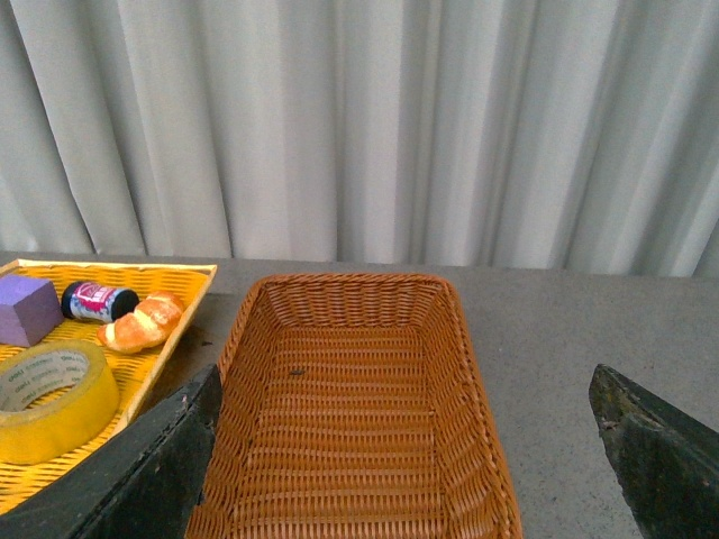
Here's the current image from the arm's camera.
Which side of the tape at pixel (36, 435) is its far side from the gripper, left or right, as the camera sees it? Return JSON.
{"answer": "left"}
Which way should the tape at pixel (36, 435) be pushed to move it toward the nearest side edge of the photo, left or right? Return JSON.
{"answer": "left"}
